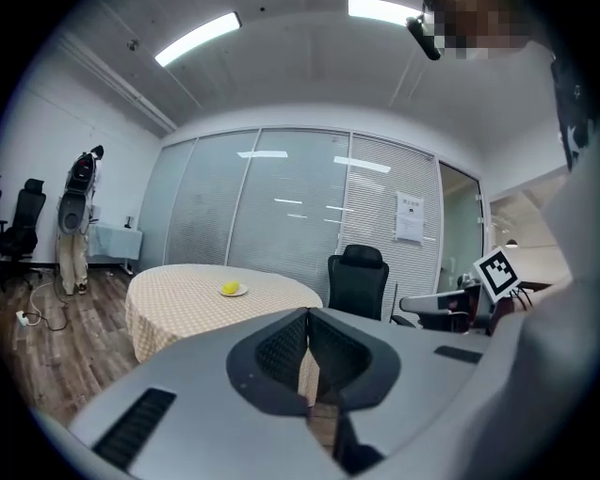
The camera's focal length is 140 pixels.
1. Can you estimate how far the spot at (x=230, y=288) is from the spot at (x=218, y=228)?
3.6 ft
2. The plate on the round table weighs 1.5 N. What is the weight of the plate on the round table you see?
The plate weighs 1.5 N.
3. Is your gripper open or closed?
My gripper looks closed or nearly closed, with the tips of its jaws together.
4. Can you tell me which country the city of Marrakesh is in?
Marrakesh is in Morocco.
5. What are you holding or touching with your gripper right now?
My gripper doesn't appear to be holding or touching anything.
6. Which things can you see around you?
I can see a round table with a checked cloth, a plate with something yellow on it, black office chairs, a glass partition with blinds, a black-and-white square marker, ceiling lights and a person on the left.
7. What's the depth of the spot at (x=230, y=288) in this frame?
1.9 ft
